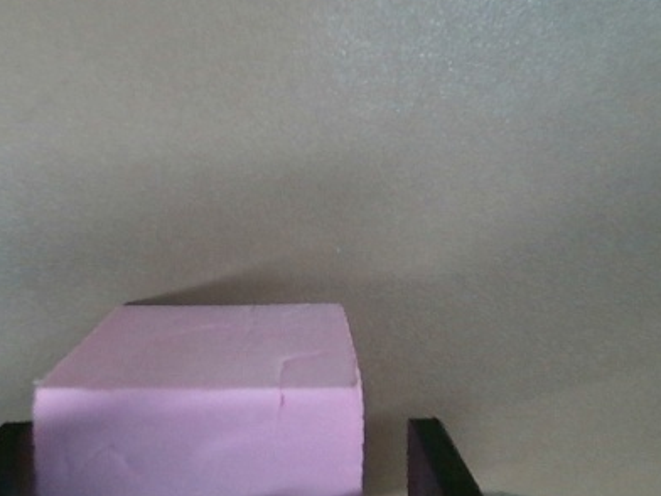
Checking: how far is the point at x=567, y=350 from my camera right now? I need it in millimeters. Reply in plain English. The range from the camera to the point at x=567, y=350 is 190mm.
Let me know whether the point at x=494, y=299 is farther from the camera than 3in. yes
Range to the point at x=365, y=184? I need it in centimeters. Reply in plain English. The point at x=365, y=184 appears at a camera distance of 17.8cm.
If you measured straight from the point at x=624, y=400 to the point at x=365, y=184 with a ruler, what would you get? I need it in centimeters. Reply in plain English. The distance separating the point at x=624, y=400 and the point at x=365, y=184 is roughly 9.5cm.
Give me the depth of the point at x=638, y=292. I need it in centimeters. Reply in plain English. The depth of the point at x=638, y=292 is 18.8cm.
